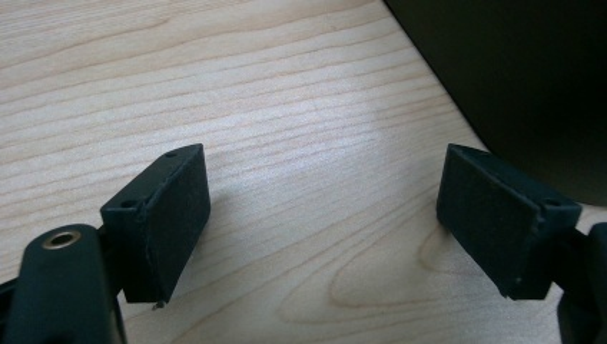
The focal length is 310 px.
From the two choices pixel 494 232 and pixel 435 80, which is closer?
pixel 494 232

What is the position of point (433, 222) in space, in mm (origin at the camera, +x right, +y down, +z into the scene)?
(42, 16, 101)

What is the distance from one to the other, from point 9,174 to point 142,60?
62mm

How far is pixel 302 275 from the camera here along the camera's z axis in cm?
9.3

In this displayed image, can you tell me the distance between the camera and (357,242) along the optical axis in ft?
0.320

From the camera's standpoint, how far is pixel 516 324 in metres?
0.088

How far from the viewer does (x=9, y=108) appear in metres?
0.117

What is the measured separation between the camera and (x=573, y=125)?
0.261 ft

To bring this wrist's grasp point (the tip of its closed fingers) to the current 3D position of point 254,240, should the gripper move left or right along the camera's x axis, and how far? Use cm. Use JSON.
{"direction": "left", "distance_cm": 2.5}

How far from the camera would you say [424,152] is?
0.366 feet

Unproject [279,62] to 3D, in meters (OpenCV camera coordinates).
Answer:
(-0.010, -0.045, 0.128)

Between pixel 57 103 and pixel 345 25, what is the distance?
12.1 cm

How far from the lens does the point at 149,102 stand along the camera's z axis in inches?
4.69

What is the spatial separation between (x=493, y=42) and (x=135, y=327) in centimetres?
13.4

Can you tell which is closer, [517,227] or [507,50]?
[517,227]

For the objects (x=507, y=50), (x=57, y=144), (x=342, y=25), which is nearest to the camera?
(x=507, y=50)

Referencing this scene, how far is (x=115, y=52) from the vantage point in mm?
130

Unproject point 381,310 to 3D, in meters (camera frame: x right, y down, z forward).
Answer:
(0.022, 0.040, 0.089)

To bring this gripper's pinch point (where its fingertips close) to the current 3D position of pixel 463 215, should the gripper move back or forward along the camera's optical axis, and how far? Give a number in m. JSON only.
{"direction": "back", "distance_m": 0.029}

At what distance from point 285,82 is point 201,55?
0.038 m

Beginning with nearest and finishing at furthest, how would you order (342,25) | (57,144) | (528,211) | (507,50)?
(528,211) → (507,50) → (57,144) → (342,25)

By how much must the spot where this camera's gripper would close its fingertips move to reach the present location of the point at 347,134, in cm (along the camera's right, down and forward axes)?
(0.6, -1.6, 0.3)

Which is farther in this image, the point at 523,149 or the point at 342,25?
the point at 342,25

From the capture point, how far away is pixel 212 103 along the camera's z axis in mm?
119

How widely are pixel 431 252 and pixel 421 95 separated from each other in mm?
61

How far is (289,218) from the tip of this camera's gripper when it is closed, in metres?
0.022

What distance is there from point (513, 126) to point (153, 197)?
10.4 centimetres
